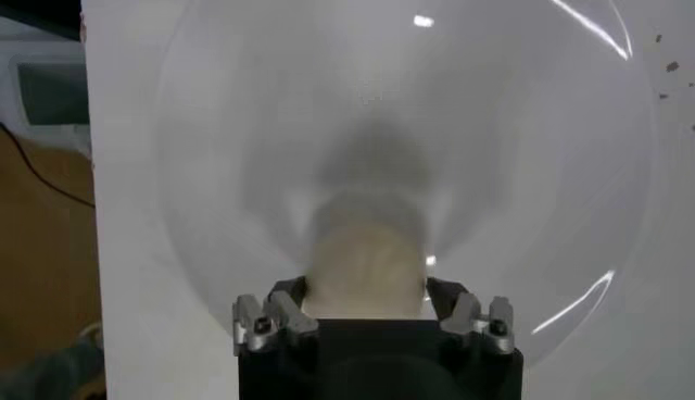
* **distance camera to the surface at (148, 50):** 24.4 cm
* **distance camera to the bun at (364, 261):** 23.5 cm
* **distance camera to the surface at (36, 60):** 73.2 cm
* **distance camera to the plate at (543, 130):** 24.3 cm
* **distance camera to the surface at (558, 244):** 25.1 cm
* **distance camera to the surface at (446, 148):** 24.5 cm
